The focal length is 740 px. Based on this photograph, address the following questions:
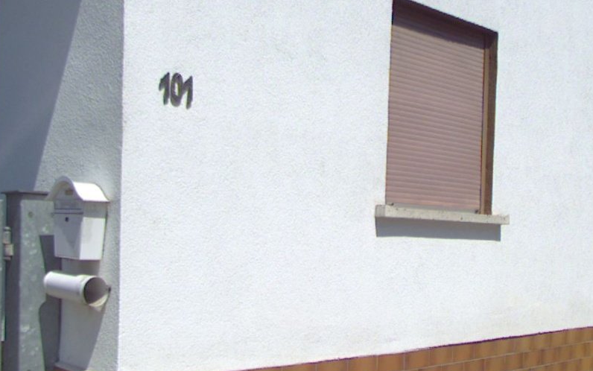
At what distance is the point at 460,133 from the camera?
4.95 meters

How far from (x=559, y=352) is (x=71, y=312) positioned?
375 centimetres

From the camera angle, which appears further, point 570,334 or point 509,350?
point 570,334

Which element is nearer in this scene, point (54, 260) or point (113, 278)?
point (113, 278)

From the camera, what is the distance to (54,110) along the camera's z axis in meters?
3.75

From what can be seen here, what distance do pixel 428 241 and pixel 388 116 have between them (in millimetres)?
783

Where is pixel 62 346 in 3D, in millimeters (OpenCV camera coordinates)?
(-1138, 757, 3540)

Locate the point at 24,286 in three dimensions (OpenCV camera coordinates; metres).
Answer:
(-1.26, 0.46, 3.40)

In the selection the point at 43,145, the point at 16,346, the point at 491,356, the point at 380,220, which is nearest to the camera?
the point at 16,346

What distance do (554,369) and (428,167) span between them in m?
2.01

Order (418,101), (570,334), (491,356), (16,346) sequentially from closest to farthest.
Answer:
(16,346) → (418,101) → (491,356) → (570,334)

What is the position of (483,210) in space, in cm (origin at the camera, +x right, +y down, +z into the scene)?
(129, 17, 510)

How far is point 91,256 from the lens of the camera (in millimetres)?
3257

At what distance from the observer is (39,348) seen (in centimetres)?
348

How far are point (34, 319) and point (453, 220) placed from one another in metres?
2.66

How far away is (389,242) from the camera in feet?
14.3

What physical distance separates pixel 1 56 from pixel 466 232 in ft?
9.95

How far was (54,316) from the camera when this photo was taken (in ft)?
11.5

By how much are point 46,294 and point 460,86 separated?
2942 millimetres

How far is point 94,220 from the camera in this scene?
10.6 ft

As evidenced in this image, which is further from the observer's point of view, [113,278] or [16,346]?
[16,346]

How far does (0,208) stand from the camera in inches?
136

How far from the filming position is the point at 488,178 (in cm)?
514
